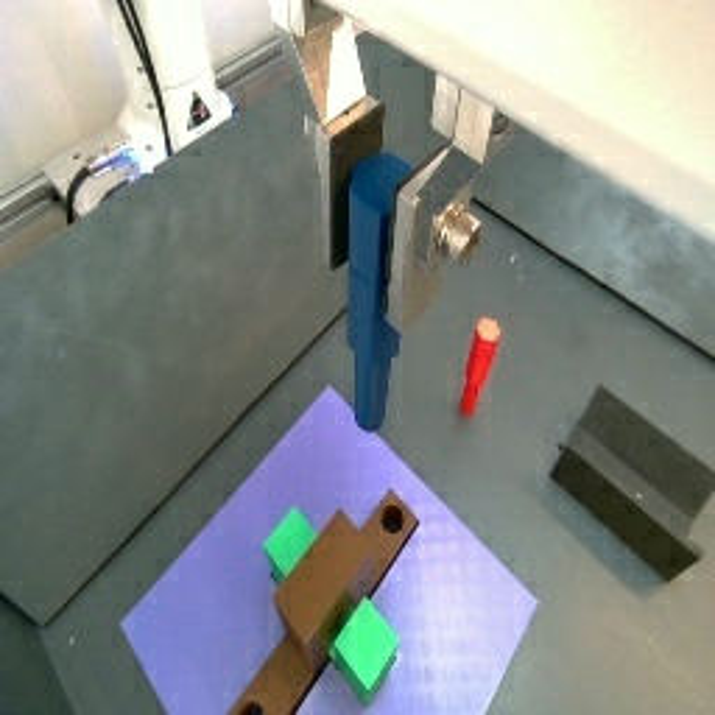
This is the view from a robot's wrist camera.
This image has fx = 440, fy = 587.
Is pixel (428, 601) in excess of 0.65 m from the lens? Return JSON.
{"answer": false}
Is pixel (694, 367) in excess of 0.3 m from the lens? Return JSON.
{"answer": true}
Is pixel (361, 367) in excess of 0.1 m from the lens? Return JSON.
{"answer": true}
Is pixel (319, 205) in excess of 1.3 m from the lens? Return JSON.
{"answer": false}
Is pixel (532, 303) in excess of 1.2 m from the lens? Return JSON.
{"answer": false}
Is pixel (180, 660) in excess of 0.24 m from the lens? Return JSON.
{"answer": true}
